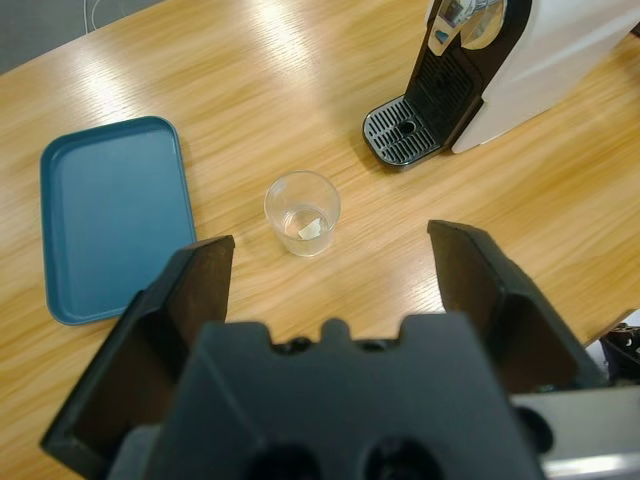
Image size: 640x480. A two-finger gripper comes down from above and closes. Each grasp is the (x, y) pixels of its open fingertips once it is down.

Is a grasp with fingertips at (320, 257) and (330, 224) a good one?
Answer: No

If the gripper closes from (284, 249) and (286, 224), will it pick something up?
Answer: No

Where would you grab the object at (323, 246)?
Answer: [[301, 259], [303, 234]]

